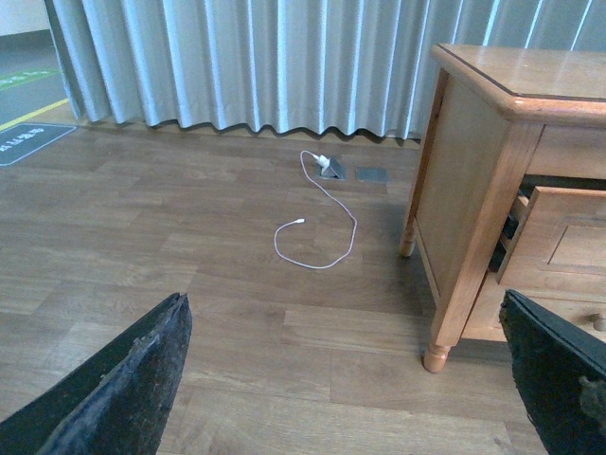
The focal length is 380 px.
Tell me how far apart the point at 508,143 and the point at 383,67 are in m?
1.289

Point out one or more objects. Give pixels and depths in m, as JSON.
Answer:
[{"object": "nightstand", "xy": [472, 191], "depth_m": 0.533}]

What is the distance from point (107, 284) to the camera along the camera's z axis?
35.44 inches

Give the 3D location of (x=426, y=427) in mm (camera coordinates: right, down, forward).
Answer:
(206, 324, 625)

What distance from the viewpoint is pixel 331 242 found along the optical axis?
1.072 metres

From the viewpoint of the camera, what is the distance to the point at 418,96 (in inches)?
64.09

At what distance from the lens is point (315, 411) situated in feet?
2.113

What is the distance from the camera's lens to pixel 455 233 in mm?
602

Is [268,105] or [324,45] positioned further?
[268,105]

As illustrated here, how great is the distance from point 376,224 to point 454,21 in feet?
2.969

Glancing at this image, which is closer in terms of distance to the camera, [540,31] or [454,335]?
[454,335]

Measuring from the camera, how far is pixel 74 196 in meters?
1.238

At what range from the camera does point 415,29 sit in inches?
58.60

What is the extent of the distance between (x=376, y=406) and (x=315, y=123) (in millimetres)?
1345

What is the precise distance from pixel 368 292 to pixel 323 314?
13.5 centimetres

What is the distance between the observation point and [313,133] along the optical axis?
5.923 feet

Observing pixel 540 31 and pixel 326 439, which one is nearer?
pixel 326 439

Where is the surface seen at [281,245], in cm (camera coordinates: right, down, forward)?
(-6.0, 3.3, 105.5)
